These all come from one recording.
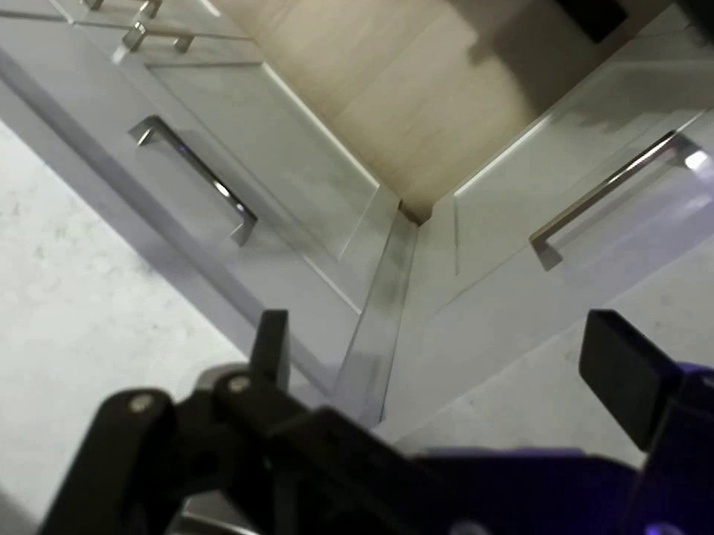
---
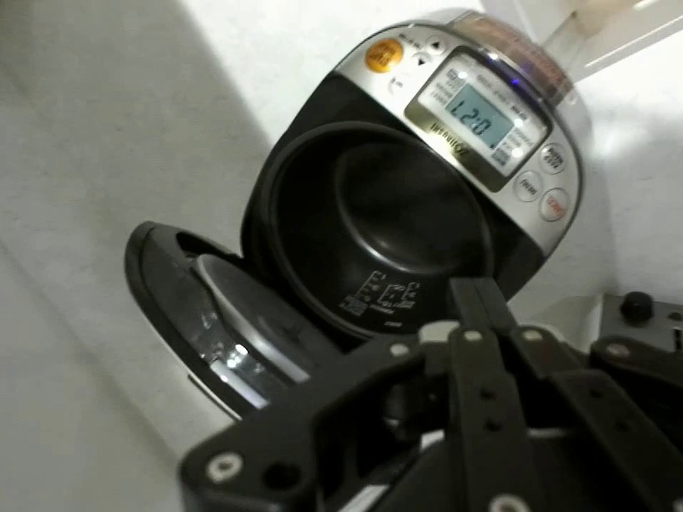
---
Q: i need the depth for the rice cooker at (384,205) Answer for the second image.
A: It's about 43.1 centimeters away.
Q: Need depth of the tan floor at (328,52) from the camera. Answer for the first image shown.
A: 120.4 centimeters or so.
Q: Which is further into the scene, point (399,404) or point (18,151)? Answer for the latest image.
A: Point (18,151) sits farther back.
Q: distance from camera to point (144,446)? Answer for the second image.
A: It's 77.6 centimeters away.
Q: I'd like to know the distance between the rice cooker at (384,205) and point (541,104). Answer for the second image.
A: ~14.6 centimeters
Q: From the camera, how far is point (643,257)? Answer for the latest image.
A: About 49.9 centimeters from the camera.
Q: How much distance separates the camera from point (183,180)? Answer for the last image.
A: The depth is 73.9 centimeters.
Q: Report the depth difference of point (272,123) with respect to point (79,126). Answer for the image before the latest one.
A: It's 43.0 centimeters farther away.
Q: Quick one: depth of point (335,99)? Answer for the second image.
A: 36.9 centimeters.
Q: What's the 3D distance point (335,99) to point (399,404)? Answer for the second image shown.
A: Best guess: 28.9 centimeters.
